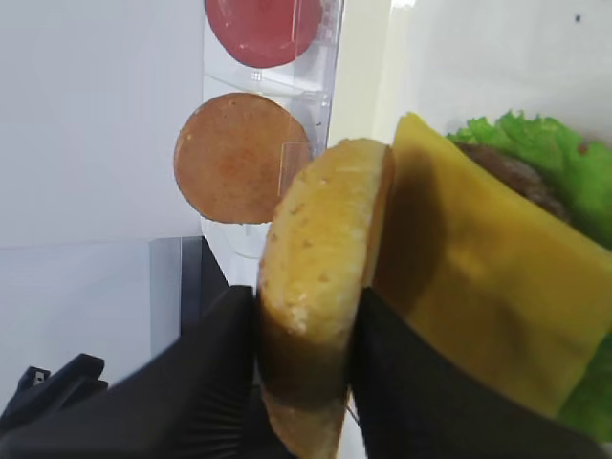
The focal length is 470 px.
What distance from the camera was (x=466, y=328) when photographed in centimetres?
14.0

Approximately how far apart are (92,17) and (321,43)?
19.35 inches

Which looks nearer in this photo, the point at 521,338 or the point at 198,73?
the point at 521,338

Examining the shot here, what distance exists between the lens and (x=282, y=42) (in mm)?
318

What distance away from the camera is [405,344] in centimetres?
8.8

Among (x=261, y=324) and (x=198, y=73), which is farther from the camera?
(x=198, y=73)

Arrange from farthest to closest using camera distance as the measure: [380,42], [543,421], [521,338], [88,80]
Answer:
[88,80]
[380,42]
[521,338]
[543,421]

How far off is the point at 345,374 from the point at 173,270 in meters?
0.919

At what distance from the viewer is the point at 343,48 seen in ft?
0.843

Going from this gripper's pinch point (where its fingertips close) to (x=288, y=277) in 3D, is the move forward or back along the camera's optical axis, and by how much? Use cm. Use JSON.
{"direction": "back", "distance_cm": 2.0}

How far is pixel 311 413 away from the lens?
10.9 cm

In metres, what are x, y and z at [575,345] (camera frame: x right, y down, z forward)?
(0.060, 0.029, 0.106)

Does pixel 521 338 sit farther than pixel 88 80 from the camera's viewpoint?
No

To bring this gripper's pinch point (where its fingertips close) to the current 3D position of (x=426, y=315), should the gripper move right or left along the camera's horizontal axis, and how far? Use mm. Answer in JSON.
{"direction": "right", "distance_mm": 40}

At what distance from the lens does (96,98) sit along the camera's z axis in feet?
2.313

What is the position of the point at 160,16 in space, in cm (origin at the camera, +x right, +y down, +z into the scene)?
(-22.2, -29.7, 70.5)

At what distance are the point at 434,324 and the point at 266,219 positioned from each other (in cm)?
21.0

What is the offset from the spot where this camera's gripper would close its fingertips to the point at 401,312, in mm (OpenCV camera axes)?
(34, 10, 47)

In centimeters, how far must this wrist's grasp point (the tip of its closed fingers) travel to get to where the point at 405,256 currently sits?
5.6

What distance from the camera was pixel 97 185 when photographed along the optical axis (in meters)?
0.745

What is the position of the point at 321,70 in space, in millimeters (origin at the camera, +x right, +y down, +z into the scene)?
(9, -103, 334)

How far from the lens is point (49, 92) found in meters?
0.677

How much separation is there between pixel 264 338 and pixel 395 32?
0.642 ft

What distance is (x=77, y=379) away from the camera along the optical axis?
1.189 ft

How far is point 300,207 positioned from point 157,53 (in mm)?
697

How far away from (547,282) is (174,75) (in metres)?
0.725

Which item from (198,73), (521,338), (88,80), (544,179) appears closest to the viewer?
(521,338)
